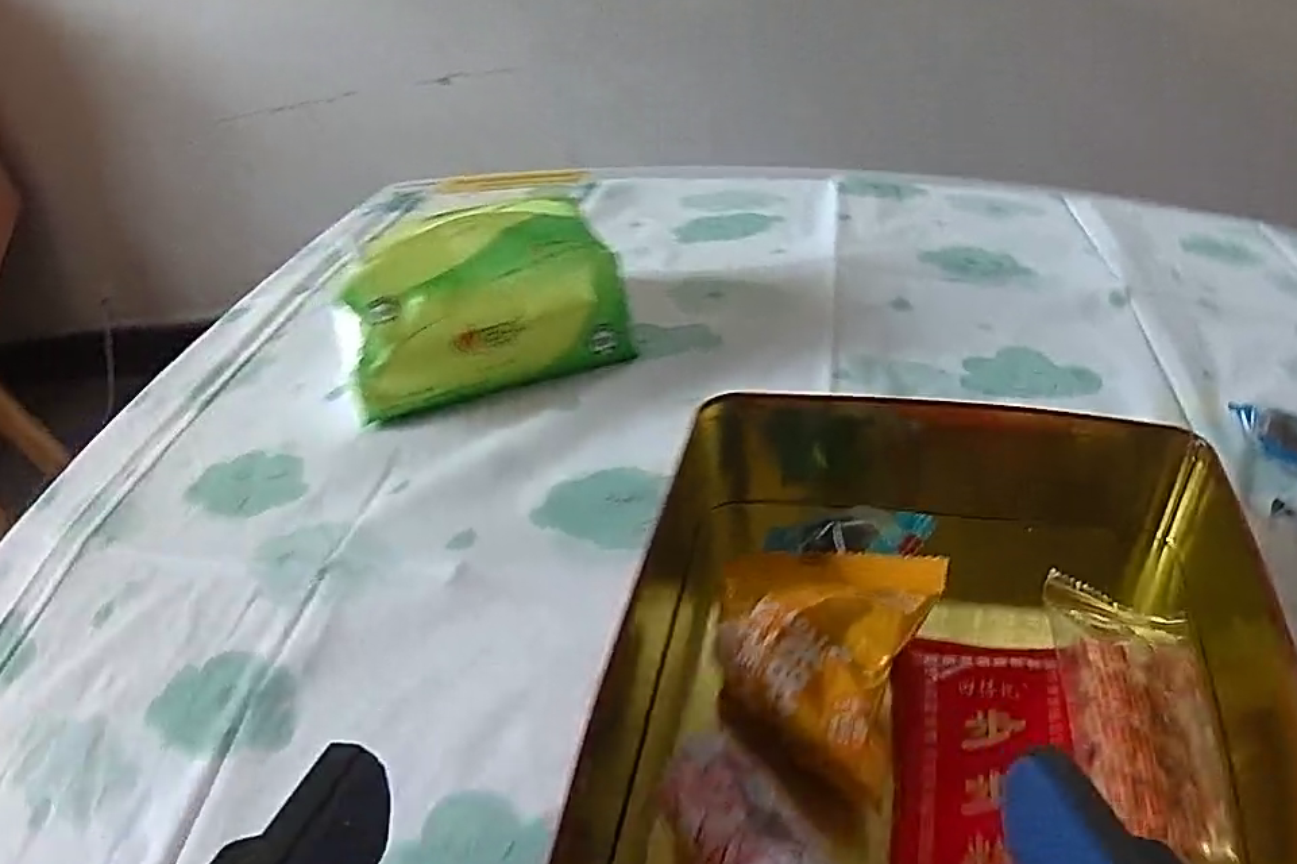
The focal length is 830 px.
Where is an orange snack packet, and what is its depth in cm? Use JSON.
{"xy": [810, 629], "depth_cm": 21.6}
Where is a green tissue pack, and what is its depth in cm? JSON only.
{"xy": [495, 293], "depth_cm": 35.5}
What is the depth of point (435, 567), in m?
0.295
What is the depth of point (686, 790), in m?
0.188
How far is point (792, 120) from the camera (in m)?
1.137
